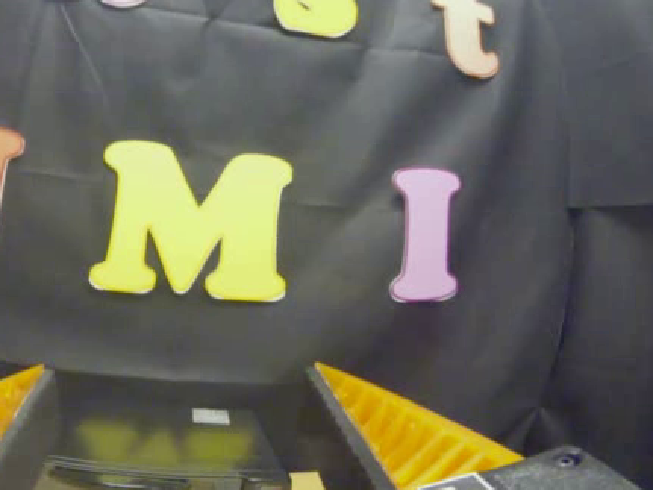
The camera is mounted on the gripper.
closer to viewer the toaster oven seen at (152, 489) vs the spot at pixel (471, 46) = the toaster oven seen at (152, 489)
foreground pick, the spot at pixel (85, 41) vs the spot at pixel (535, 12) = the spot at pixel (85, 41)
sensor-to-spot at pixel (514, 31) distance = 1156 millimetres
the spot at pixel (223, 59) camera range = 855 millimetres
